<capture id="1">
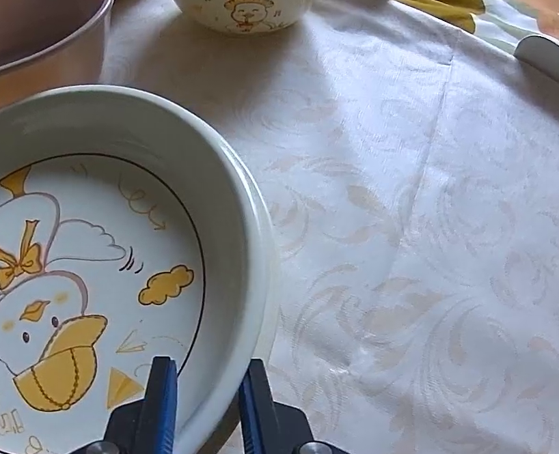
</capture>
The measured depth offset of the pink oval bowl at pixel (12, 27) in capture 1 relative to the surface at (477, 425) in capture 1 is 8.8 cm.
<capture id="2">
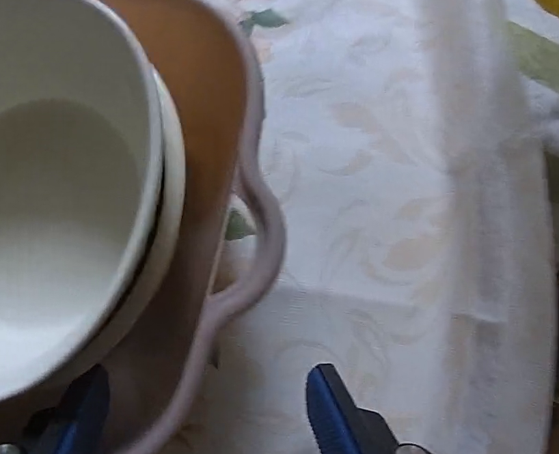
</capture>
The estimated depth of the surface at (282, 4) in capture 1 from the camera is 21.2 cm.
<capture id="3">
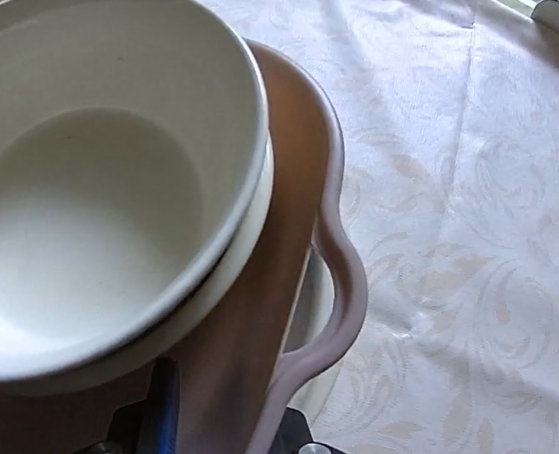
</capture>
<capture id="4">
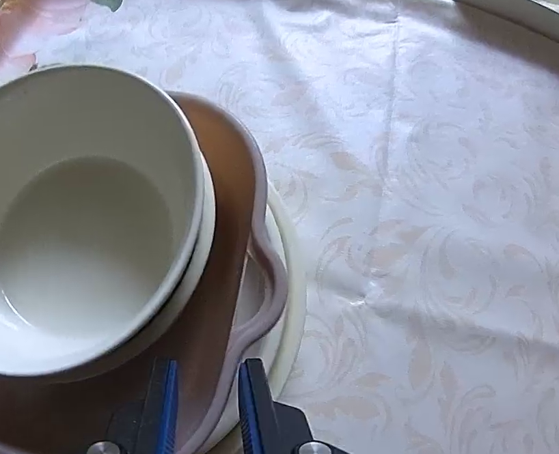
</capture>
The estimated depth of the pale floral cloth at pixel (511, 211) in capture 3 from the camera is 18.4 cm.
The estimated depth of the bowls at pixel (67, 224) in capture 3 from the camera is 10.2 cm.
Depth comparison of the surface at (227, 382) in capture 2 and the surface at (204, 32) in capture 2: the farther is the surface at (227, 382) in capture 2.
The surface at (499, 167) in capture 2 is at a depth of 12.0 cm.
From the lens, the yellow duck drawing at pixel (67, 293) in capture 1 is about 14.3 cm away.
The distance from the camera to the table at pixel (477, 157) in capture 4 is 23.0 cm.
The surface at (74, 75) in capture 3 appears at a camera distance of 10.5 cm.
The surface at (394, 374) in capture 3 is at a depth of 15.2 cm.
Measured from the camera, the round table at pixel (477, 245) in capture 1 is 17.9 cm away.
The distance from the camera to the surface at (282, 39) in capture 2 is 16.4 cm.
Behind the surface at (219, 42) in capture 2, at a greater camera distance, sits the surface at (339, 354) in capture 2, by 3.7 cm.
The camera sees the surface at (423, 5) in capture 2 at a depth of 16.4 cm.
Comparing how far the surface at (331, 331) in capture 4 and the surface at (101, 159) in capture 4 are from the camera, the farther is the surface at (331, 331) in capture 4.
